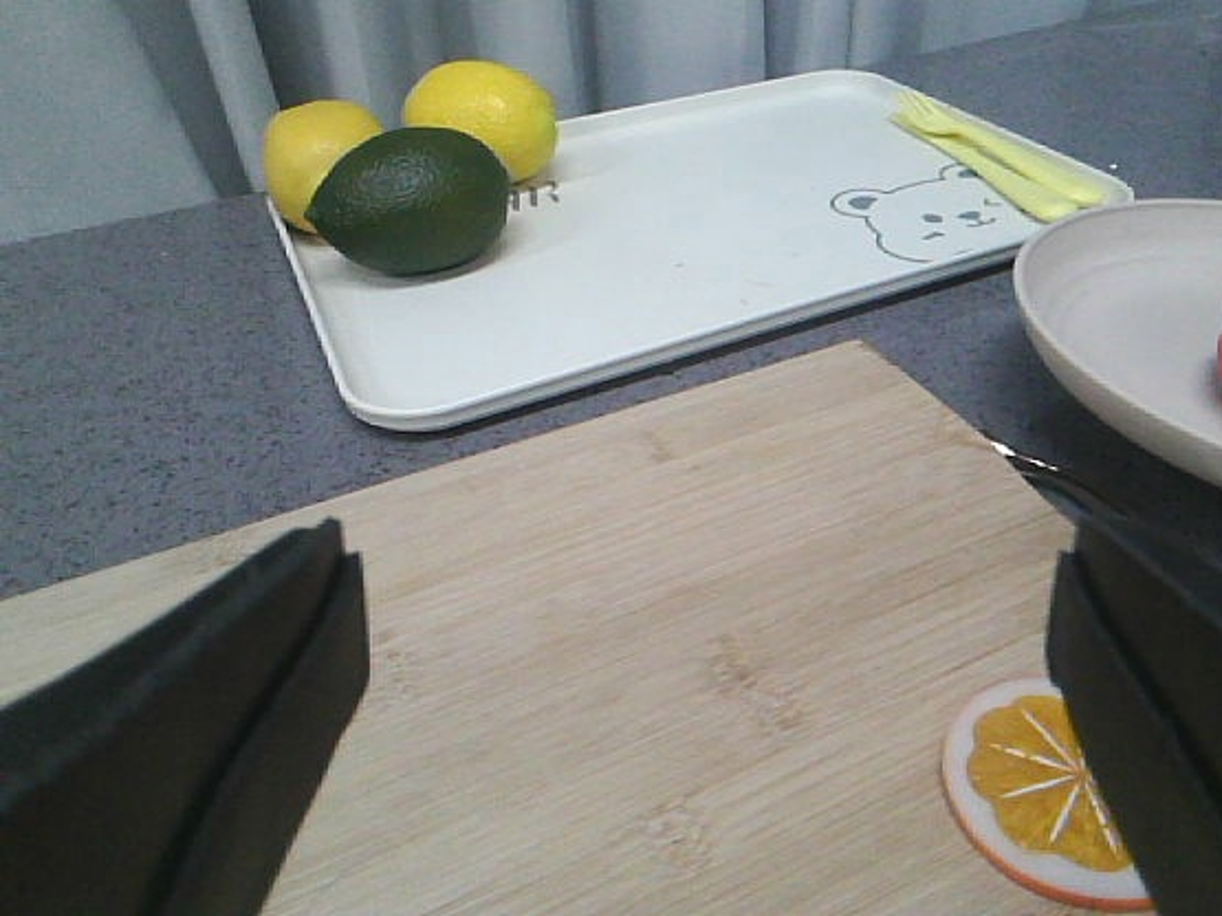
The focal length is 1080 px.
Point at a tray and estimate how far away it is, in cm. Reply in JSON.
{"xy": [721, 216], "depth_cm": 54.1}
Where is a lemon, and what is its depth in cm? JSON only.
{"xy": [496, 102], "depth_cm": 54.4}
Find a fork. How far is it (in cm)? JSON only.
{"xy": [936, 122], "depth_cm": 62.1}
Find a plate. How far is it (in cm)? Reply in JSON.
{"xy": [1128, 287], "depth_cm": 45.1}
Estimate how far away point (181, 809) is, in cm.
7.5
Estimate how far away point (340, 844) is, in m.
0.236
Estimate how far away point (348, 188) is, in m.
0.461
